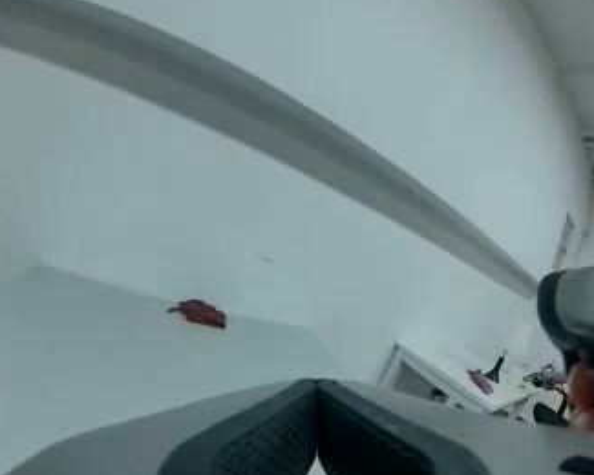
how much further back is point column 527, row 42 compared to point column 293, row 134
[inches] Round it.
10
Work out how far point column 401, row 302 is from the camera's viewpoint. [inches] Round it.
47
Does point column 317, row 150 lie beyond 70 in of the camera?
no
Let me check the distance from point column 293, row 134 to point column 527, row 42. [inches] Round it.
59
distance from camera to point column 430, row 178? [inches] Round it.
36
